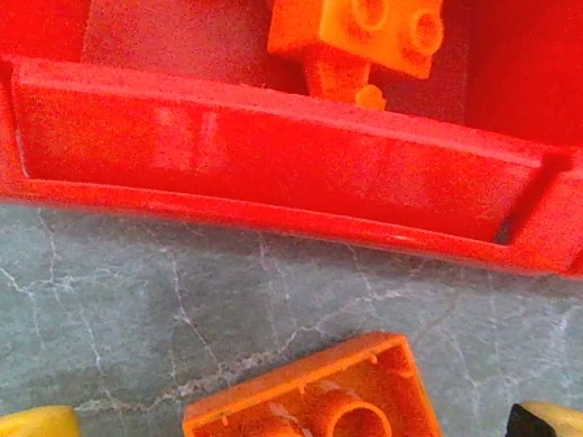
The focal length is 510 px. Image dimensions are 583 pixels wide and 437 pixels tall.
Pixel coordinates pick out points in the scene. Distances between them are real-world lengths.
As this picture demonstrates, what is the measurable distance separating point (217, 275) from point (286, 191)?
0.039 meters

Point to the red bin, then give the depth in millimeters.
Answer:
(262, 175), 91 millimeters

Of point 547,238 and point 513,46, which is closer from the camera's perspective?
point 547,238

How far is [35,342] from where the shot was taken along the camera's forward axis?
4.48 inches

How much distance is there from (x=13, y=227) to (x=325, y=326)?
0.253 ft

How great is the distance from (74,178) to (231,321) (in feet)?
0.169

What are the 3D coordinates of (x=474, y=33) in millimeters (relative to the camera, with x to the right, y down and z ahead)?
(49, -49, 139)

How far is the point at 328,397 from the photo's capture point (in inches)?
4.24

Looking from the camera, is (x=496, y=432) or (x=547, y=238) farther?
(x=496, y=432)

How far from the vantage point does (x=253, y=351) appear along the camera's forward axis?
122mm

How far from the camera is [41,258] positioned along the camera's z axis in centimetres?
11.7

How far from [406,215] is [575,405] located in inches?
3.18

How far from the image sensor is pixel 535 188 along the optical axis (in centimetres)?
9.5

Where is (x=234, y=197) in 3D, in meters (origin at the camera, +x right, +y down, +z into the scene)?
(-0.010, -0.004, 0.094)

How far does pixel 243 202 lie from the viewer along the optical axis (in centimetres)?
9.4

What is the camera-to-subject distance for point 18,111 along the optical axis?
8.0 cm

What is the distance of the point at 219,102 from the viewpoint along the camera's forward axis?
83 millimetres
